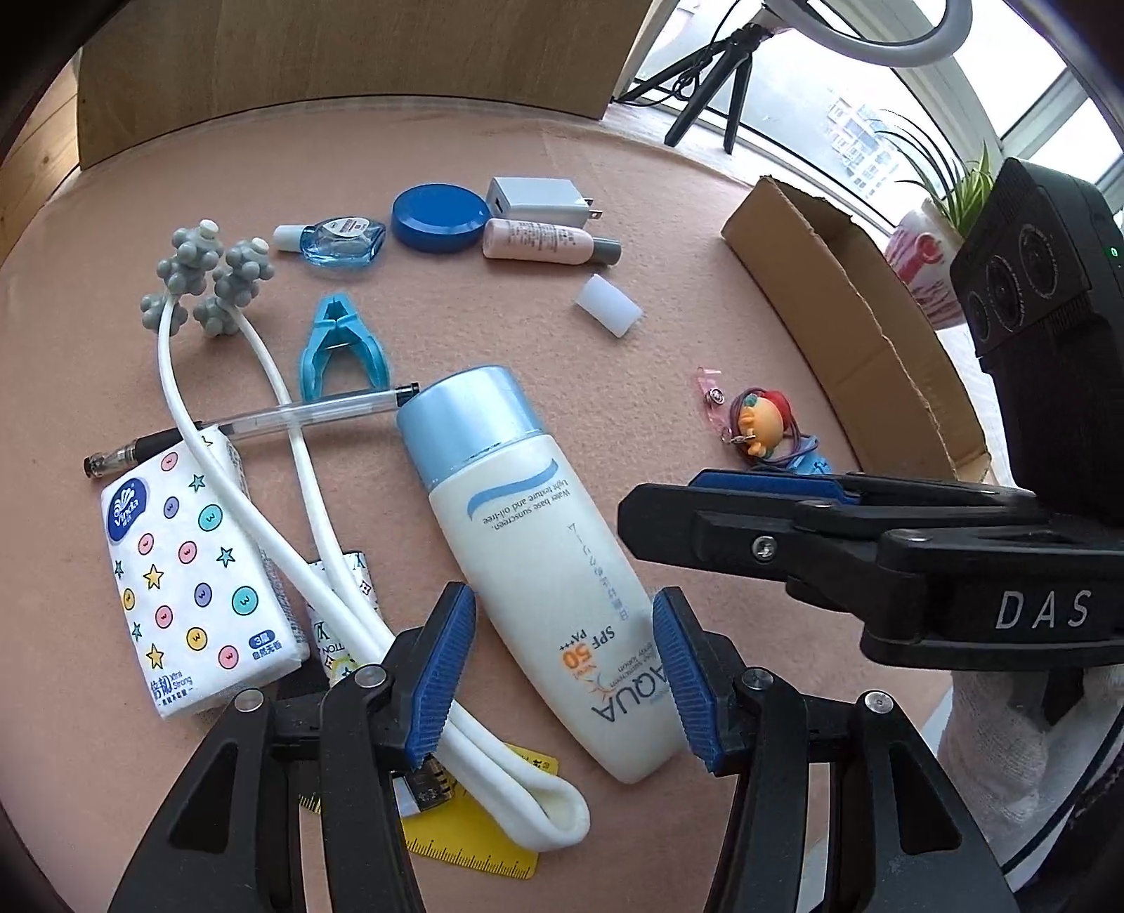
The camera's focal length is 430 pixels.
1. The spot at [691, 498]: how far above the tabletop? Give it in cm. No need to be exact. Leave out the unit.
6
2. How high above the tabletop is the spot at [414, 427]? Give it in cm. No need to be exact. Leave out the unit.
2
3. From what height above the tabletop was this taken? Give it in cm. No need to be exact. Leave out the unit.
14
